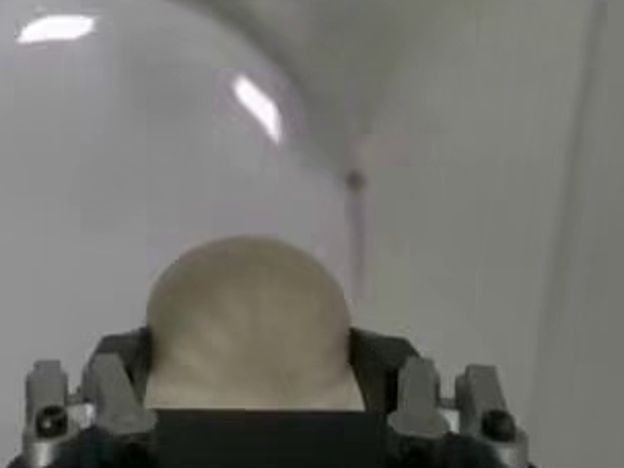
**Give me the range from the camera to point (x=68, y=236). Tell me briefly.**
About 37.1cm.

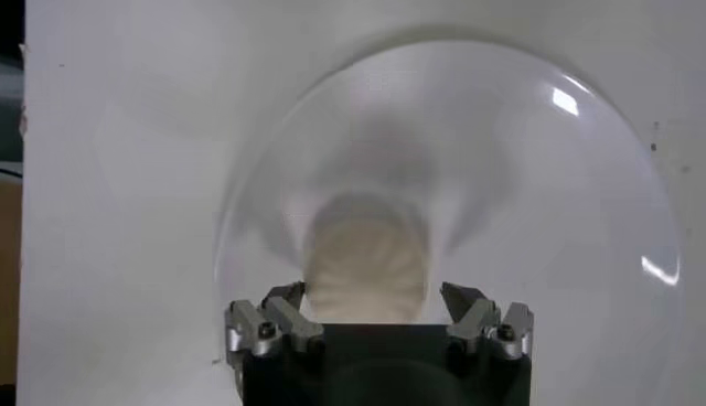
**Give me the range from the camera to point (x=129, y=94). Tell me briefly.**
About 23.8cm.

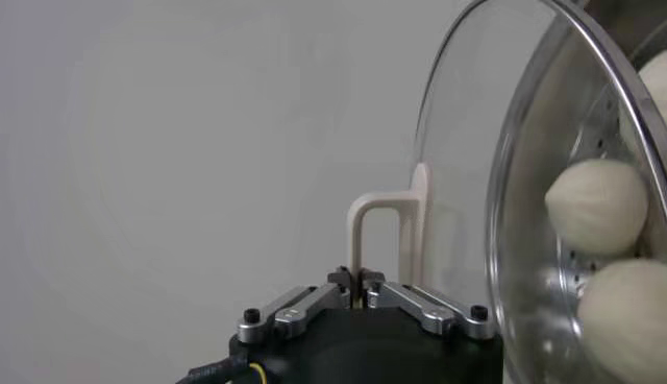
**Give me the range from the camera to point (x=241, y=282). Tell me briefly.**
About 56.8cm.

